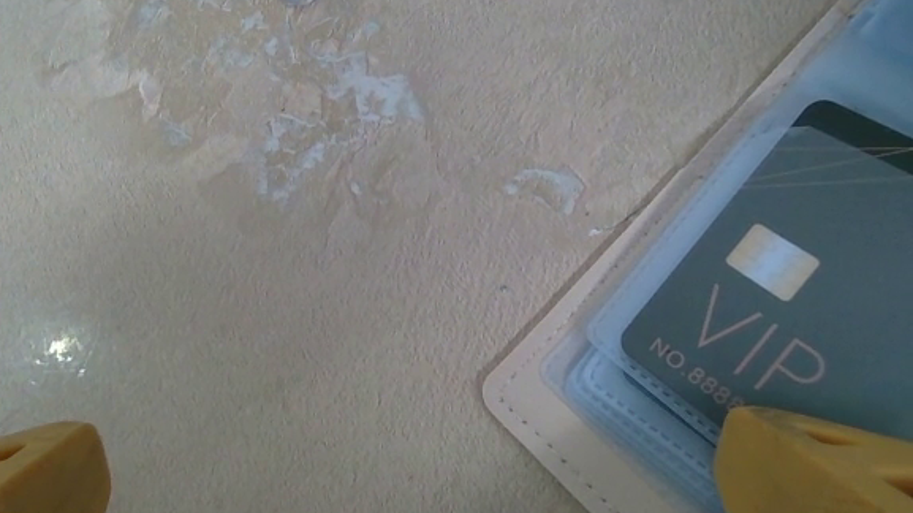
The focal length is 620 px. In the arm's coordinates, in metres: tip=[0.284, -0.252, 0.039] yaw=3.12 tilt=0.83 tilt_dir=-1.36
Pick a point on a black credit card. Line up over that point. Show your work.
Black credit card: pixel (787, 292)
Where the gripper would land: (435, 441)
Gap right in the picture ≈ 0.061 m
Gap up in the picture ≈ 0.023 m
Picture right, in the arm's axes = (cos(yaw), sin(yaw)) = (cos(3.12), sin(3.12)) = (-1.000, 0.022)
Picture up, in the arm's axes = (-sin(yaw), cos(yaw)) = (-0.022, -1.000)
Move = gap right * picture right + gap up * picture up = 0.061 * (-1.000, 0.022) + 0.023 * (-0.022, -1.000) = (-0.062, -0.022) m
New position = tip + move = (0.284, -0.252) + (-0.062, -0.022) = (0.222, -0.274) m
Distance to move = sqrt((-0.062)^2 + (-0.022)^2) = 0.066 m
Already lined up (within 0.02 m)? 0.066 >= 0.02, so no
